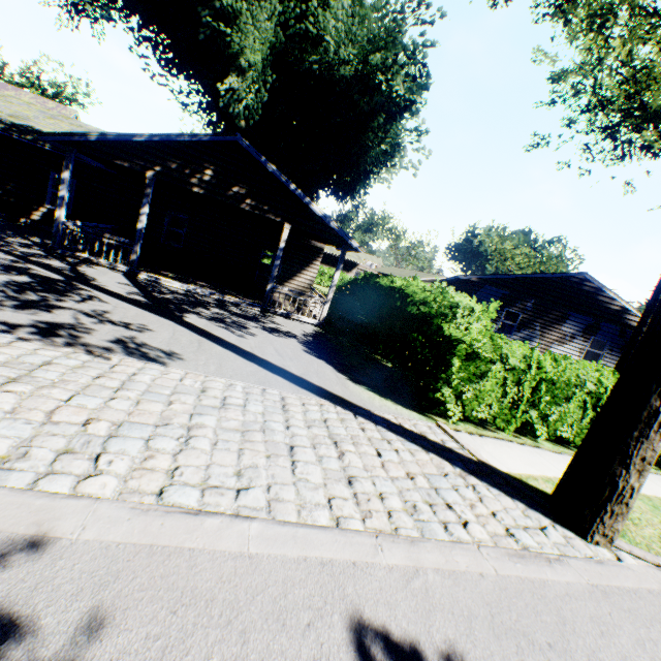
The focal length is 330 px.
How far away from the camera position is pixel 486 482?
5438 millimetres

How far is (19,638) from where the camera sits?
1903 millimetres

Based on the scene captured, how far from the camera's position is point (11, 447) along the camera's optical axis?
10.2 feet

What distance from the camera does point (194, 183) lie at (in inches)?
470

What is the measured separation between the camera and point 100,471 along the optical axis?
10.4 ft

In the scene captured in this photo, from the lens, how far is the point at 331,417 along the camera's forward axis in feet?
19.6

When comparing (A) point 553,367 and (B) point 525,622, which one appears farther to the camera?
(A) point 553,367

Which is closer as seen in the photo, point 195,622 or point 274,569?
point 195,622

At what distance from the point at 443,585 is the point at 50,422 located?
14.4ft

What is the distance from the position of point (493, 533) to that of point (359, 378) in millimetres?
5067

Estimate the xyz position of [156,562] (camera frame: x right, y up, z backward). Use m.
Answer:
(-1.35, -1.79, -2.56)

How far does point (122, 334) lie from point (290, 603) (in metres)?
6.02

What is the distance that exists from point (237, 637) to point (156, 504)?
52.5 inches

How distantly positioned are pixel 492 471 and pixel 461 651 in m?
3.74

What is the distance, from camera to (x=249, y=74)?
19.4 m

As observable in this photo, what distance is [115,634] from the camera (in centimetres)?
206

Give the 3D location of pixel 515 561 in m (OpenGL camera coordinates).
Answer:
(2.16, -2.69, -3.85)

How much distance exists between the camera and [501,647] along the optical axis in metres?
2.79

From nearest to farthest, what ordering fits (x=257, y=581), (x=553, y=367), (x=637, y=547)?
(x=257, y=581) < (x=637, y=547) < (x=553, y=367)

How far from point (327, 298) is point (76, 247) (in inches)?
398

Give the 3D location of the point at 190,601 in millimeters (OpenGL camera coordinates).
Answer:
(-1005, -1947, -2373)

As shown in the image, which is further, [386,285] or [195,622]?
[386,285]

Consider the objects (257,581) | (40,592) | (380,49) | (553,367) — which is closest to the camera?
(40,592)
